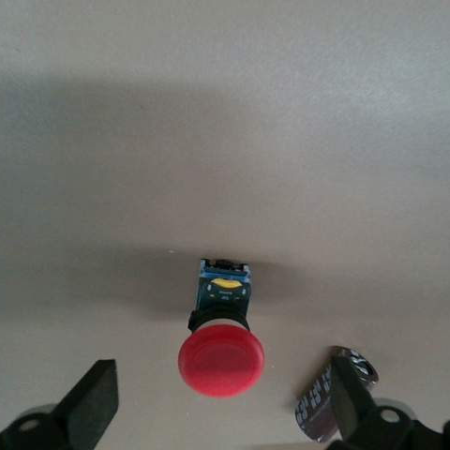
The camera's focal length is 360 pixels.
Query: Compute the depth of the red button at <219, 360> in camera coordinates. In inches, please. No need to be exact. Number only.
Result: 6
